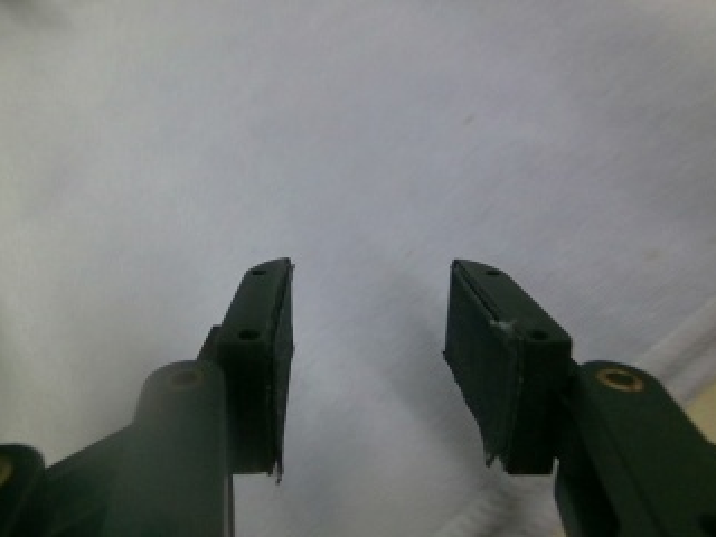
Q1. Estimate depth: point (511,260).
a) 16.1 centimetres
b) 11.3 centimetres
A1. a

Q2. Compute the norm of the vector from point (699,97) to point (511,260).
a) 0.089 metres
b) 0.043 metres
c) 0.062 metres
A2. a

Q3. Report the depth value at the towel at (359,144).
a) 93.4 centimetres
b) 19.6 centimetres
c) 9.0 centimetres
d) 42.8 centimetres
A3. b

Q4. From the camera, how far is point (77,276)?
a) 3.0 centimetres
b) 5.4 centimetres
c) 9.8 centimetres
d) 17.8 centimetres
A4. d

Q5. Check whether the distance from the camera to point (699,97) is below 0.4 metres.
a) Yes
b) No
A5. a

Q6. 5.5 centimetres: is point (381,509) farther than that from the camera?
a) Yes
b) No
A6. a

